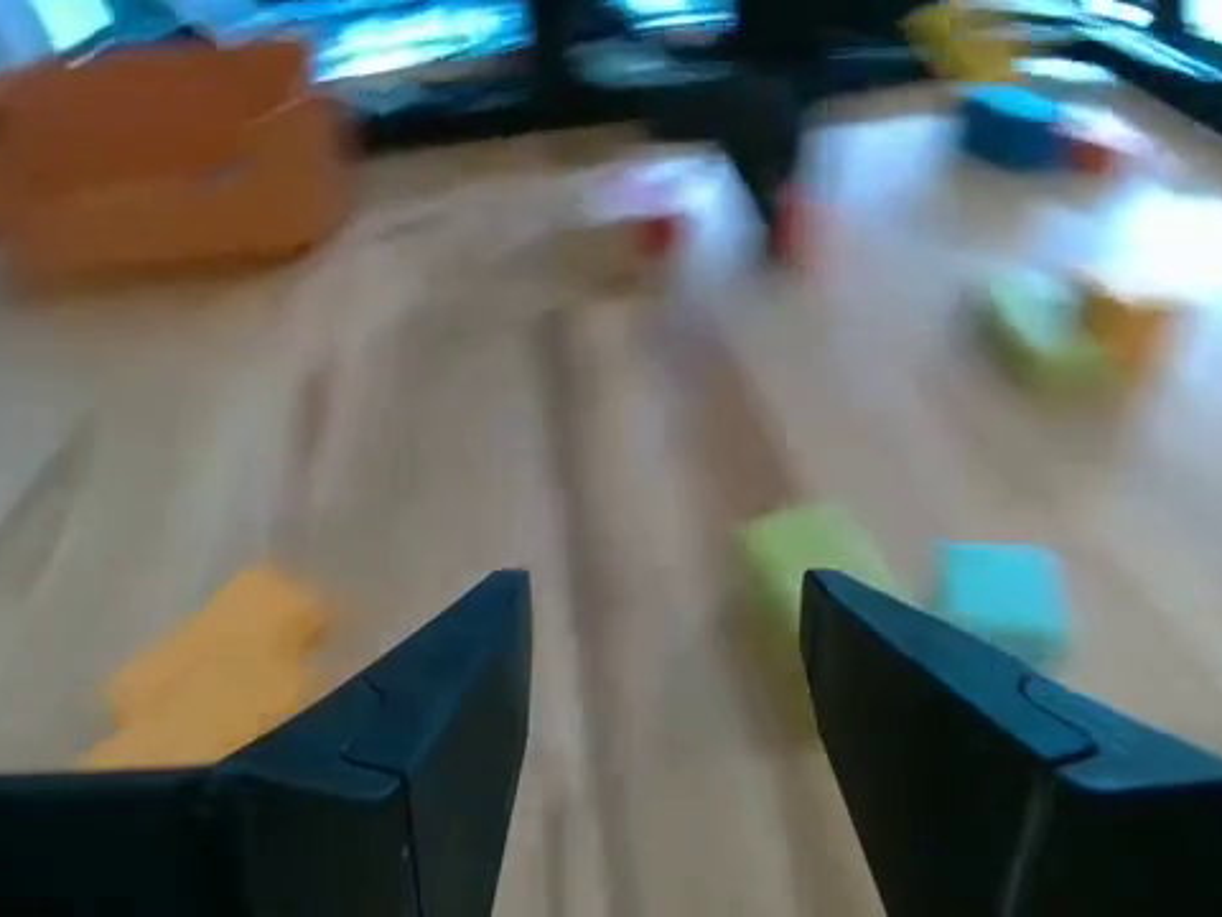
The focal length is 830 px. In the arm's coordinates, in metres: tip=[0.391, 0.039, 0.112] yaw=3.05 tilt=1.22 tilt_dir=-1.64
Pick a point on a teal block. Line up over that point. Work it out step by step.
Teal block: pixel (1004, 597)
Spot straight below the gripper: below the picture
Offset right in the picture ≈ 0.089 m
Offset up in the picture ≈ 0.068 m
Picture right, in the arm's axes = (cos(yaw), sin(yaw)) = (cos(3.05), sin(3.05)) = (-0.996, 0.091)
Picture up, in the arm's axes = (-sin(yaw), cos(yaw)) = (-0.091, -0.996)
Move = offset right * picture right + offset up * picture up = 0.089 * (-0.996, 0.091) + 0.068 * (-0.091, -0.996) = (-0.095, -0.060) m
New position = tip + move = (0.391, 0.039) + (-0.095, -0.060) = (0.296, -0.021) m
Distance to move = sqrt((-0.095)^2 + (-0.060)^2) = 0.112 m
Lined up before the move (within 0.02 m)? 0.112 >= 0.02, so no
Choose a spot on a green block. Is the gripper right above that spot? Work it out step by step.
Green block: pixel (1050, 352)
Spot straight below the gripper: below the picture
Offset right in the picture ≈ 0.154 m
Offset up in the picture ≈ 0.193 m
Picture right, in the arm's axes = (cos(yaw), sin(yaw)) = (cos(3.05), sin(3.05)) = (-0.996, 0.091)
Picture up, in the arm's axes = (-sin(yaw), cos(yaw)) = (-0.091, -0.996)
Move = offset right * picture right + offset up * picture up = 0.154 * (-0.996, 0.091) + 0.193 * (-0.091, -0.996) = (-0.171, -0.178) m
New position = tip + move = (0.391, 0.039) + (-0.171, -0.178) = (0.220, -0.139) m
Distance to move = sqrt((-0.171)^2 + (-0.178)^2) = 0.247 m
Lined up (within 0.02 m)? 0.247 >= 0.02, so no
